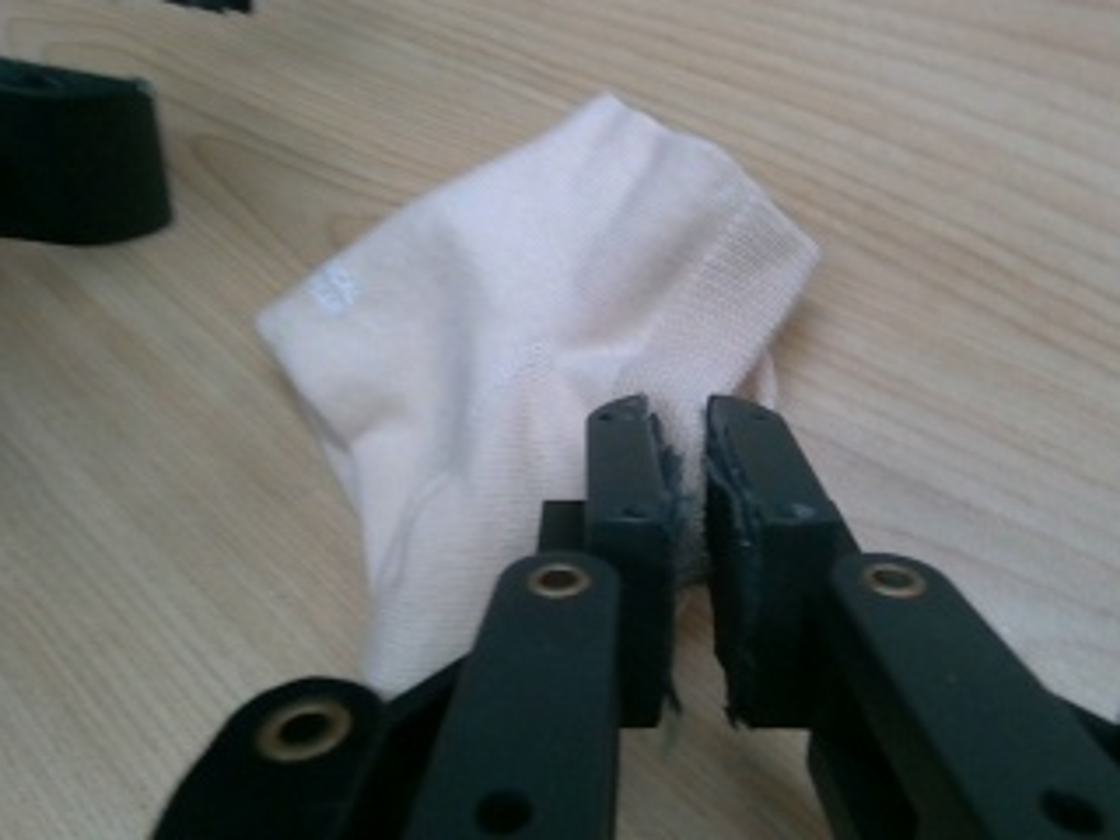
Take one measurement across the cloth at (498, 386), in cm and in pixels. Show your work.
Real size: about 8.6 cm
Opposite edges: (346, 489), (770, 204)
Size in pixels = sqrt((770 - 346)^2 + (489 - 204)^2) = 511 px
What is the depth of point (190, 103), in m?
0.205
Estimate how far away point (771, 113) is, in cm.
16.0
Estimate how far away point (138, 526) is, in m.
0.143
